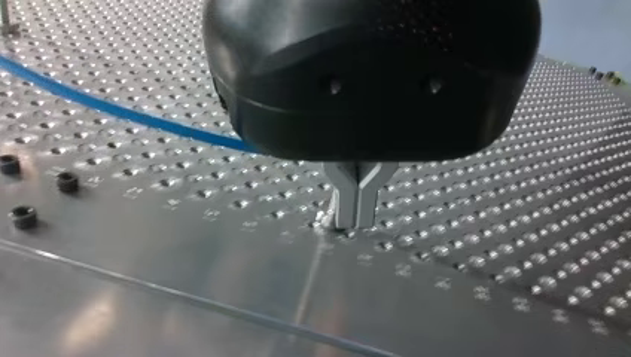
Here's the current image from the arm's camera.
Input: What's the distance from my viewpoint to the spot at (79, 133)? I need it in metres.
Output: The spot at (79, 133) sits about 0.260 metres away.
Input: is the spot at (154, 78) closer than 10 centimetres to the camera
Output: No
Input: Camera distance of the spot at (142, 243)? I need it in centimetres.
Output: The depth is 20.0 centimetres.
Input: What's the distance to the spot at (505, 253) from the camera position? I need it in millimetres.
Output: I'd say 260 millimetres.
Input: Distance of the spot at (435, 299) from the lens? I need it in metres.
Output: The depth is 0.215 metres.
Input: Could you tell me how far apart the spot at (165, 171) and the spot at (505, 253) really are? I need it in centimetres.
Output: Best guess: 19.6 centimetres.
